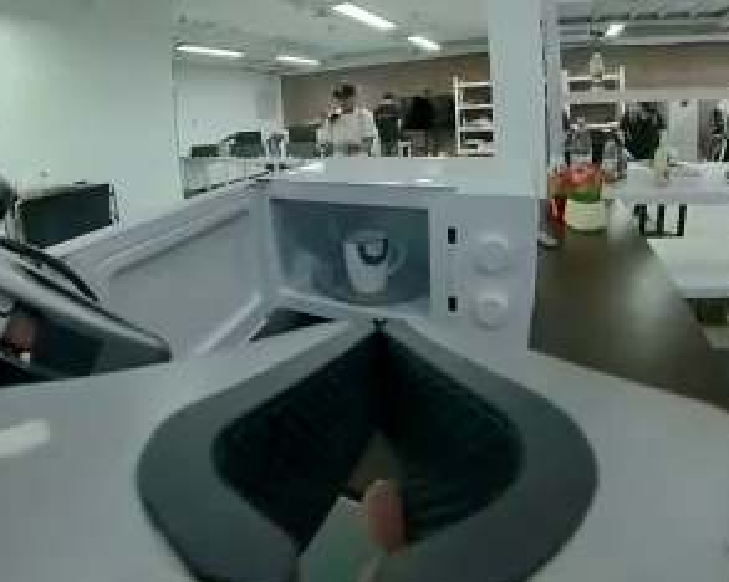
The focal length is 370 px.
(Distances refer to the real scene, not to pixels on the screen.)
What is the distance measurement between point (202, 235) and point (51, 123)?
3.395m

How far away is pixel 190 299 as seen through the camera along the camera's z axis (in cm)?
50.5

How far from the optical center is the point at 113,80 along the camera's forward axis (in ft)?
9.354

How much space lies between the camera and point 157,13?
9.685 feet

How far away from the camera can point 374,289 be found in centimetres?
62.6

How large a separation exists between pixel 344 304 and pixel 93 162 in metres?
3.577

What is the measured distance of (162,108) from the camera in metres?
3.418

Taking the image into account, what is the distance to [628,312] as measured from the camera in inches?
22.21

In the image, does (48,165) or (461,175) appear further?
(48,165)

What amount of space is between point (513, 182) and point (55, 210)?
10.493ft

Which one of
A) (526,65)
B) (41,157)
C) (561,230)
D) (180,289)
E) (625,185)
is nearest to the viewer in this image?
(180,289)

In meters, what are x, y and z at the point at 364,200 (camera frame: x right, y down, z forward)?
(-0.001, -0.121, 0.506)

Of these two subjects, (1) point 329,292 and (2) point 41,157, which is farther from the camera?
(2) point 41,157

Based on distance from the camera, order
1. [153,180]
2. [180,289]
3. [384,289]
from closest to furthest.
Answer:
[180,289]
[384,289]
[153,180]

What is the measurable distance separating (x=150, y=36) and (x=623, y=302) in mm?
4417

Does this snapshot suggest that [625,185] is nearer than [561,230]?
No

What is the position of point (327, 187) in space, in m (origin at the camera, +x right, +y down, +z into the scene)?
(-0.055, -0.143, 0.522)

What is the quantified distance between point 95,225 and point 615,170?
11.566ft

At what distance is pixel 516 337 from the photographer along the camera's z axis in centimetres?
46.2

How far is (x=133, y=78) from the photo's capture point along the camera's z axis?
9.893 ft

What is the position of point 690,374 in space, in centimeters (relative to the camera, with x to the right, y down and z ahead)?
(40.6, 14.0, 41.4)

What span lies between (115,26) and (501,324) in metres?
4.165

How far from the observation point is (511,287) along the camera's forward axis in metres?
0.435
